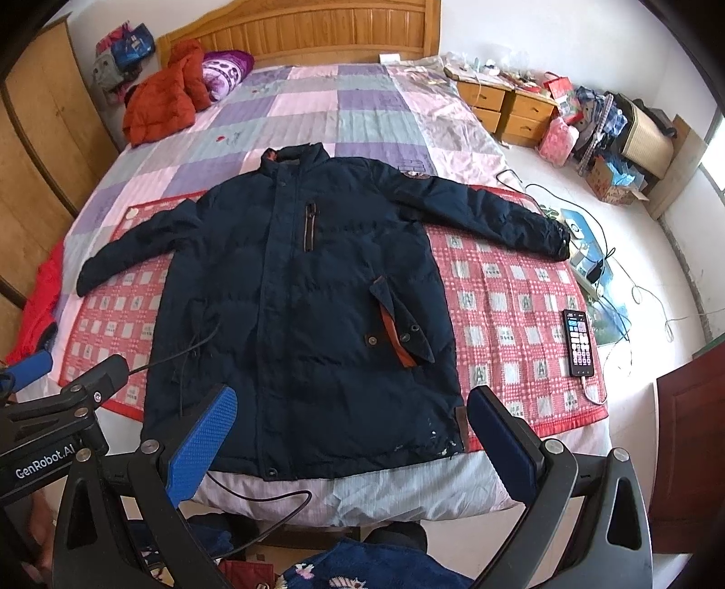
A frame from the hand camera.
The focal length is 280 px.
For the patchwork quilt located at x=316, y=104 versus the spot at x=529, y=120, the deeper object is the spot at x=529, y=120.
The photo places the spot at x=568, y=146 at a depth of 138.9 cm.
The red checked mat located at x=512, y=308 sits 55.6 cm from the camera.
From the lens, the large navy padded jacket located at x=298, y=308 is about 52.3 cm away.
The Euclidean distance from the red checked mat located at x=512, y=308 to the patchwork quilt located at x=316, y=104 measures 114.2 cm.
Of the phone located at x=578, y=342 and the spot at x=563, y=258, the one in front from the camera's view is the phone located at x=578, y=342.
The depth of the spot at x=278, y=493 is 39.8 cm.
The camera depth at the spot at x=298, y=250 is 58.4 cm.
